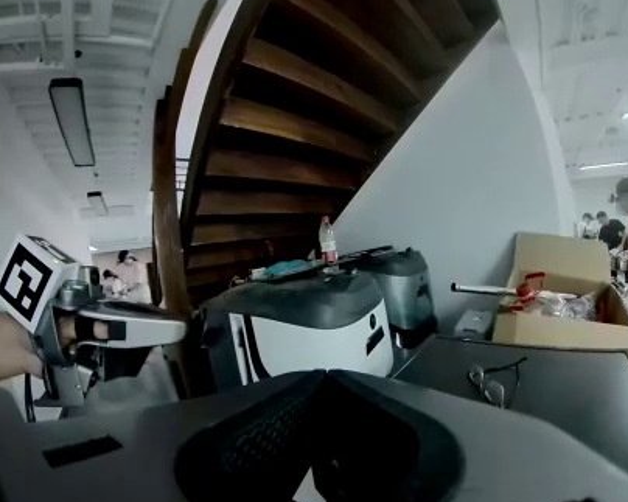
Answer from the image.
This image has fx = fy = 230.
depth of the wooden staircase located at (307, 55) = 93.9 cm
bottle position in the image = (328, 238)
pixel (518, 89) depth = 98.3 cm
